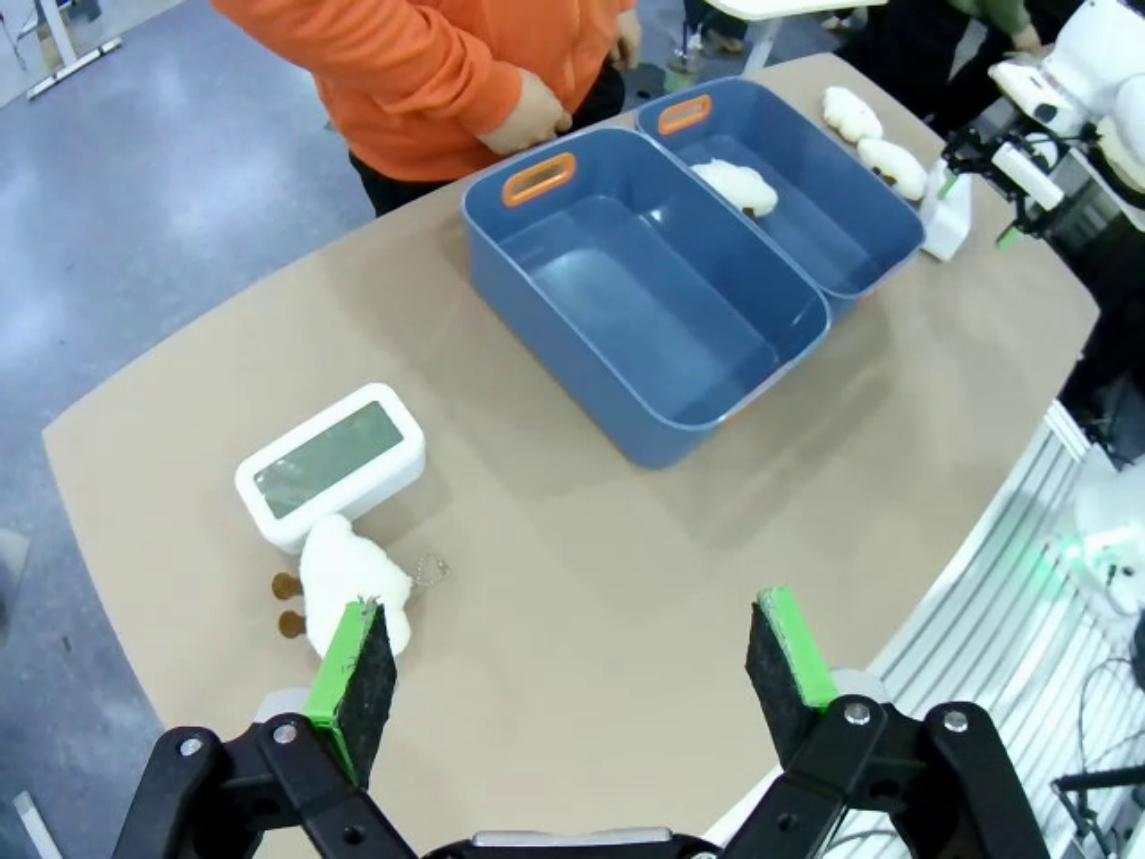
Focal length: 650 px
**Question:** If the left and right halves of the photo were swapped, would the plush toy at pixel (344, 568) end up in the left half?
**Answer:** No

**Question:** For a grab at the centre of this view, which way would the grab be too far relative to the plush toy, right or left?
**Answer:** Right

